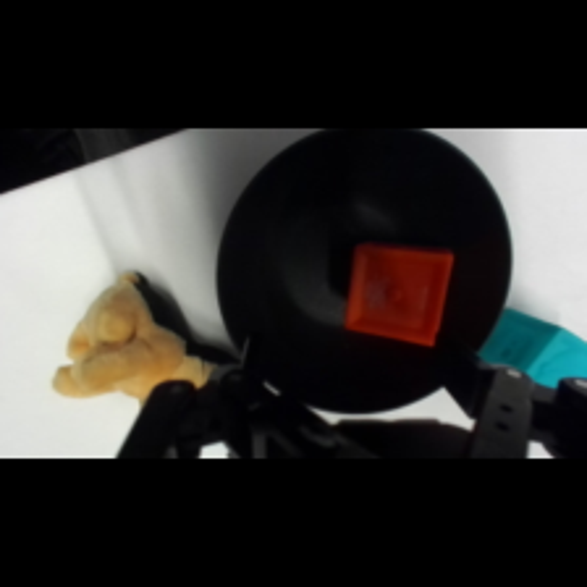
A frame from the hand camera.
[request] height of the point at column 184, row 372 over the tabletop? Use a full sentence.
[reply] Relative to the tabletop, the height of the point at column 184, row 372 is 5.0 cm.
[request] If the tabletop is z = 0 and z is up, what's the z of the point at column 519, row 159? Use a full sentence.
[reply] Relative to the tabletop, the height of the point at column 519, row 159 is 0.0 cm.
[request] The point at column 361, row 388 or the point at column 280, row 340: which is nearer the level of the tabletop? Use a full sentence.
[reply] The one that's lower is the point at column 280, row 340.
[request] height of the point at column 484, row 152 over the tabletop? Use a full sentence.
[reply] The point at column 484, row 152 is 0.0 cm above the tabletop.
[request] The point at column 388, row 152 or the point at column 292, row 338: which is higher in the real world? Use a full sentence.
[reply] The one that's higher is the point at column 388, row 152.
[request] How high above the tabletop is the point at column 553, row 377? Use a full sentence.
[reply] Relative to the tabletop, the height of the point at column 553, row 377 is 5.2 cm.
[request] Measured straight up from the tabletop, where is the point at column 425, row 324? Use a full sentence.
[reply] The point at column 425, row 324 is 5.8 cm above the tabletop.
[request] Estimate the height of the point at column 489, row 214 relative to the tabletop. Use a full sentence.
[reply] Relative to the tabletop, the height of the point at column 489, row 214 is 5.9 cm.
